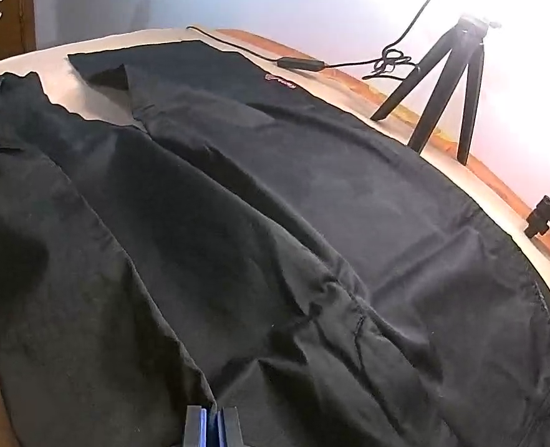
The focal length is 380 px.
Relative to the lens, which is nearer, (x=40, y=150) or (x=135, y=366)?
(x=135, y=366)

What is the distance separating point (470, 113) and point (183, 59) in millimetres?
319

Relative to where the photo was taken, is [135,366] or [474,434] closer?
[135,366]

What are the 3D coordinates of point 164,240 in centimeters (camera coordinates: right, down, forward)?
(-5.6, 0.8, 19.0)

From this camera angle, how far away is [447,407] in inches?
6.53

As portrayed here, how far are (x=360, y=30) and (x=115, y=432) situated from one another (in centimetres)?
53.4

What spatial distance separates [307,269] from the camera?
0.191 meters

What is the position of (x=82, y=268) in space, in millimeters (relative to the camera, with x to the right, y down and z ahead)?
(-81, 17, 147)

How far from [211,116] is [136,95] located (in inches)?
2.59

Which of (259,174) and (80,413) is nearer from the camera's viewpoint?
(80,413)

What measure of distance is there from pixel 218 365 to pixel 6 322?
3.55 inches

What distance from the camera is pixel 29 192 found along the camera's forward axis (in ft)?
0.560

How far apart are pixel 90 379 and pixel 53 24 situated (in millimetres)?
1719

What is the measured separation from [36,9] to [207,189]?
160.8cm

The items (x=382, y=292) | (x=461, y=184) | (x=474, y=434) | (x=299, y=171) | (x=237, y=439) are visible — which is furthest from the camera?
(x=461, y=184)

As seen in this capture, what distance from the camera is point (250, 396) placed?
14.1 cm

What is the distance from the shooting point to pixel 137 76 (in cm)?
32.1

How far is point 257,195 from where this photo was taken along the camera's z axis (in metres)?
0.221

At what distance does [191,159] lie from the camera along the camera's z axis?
0.784ft

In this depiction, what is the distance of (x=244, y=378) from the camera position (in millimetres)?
145

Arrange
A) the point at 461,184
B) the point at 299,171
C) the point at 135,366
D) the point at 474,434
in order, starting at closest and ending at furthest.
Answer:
the point at 135,366 < the point at 474,434 < the point at 299,171 < the point at 461,184

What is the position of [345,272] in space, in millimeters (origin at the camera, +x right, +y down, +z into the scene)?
(38, 25, 203)

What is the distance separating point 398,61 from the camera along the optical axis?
37.2 cm
